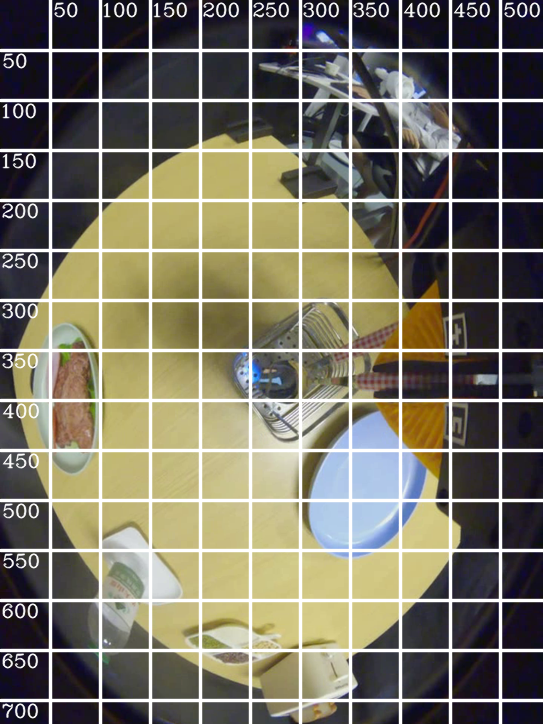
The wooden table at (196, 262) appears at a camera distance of 27.2 cm.
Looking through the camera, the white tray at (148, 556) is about 21.8 cm away.
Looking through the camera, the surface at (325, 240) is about 29.4 cm away.
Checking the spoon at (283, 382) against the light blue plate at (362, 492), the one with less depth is the spoon.
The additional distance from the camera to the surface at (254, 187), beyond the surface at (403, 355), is 18.8 cm.
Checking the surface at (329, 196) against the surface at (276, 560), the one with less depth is the surface at (276, 560).
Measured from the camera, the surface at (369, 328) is 29.1 cm away.
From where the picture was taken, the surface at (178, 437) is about 25.5 cm away.
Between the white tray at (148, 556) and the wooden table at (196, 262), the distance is 39.9 cm.
